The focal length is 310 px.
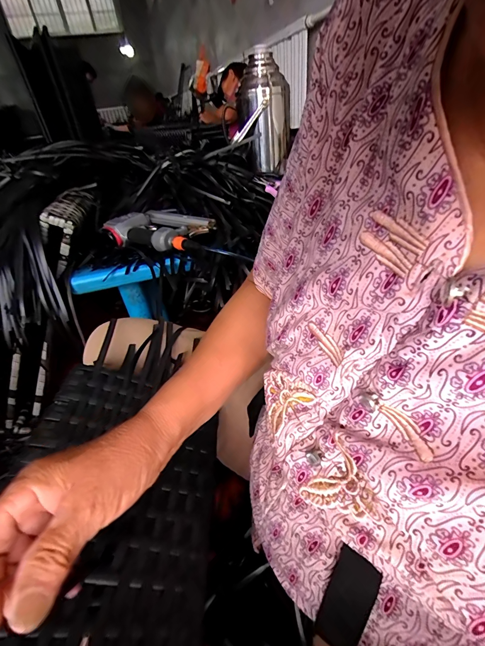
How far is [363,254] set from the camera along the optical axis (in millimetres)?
167

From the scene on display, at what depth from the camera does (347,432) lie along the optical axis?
0.18 metres

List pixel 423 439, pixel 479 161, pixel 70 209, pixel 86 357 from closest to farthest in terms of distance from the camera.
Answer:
pixel 479 161, pixel 423 439, pixel 86 357, pixel 70 209

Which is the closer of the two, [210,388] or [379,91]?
[379,91]

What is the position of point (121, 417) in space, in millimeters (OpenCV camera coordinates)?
(-135, 105, 345)

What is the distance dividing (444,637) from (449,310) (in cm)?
22.4

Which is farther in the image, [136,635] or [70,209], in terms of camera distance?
[70,209]

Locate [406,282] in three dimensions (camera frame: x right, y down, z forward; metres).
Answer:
(0.076, -0.019, 0.144)

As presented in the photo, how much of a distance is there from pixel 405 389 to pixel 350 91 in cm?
17.3

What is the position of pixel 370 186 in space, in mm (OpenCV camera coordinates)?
(69, -73, 166)

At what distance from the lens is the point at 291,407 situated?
0.24 metres

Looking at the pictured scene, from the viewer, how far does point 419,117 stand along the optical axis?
131 mm

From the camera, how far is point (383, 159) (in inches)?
6.01

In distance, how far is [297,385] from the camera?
0.24 meters

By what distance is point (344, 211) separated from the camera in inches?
6.86

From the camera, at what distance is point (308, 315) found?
21.3 cm

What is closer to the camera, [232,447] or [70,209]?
[232,447]

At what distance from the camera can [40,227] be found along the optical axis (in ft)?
2.10

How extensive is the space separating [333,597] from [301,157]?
334mm

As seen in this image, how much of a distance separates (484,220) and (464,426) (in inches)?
3.60

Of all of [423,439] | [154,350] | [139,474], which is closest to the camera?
[423,439]

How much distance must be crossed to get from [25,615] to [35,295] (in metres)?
0.62

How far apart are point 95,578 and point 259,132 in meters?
0.96
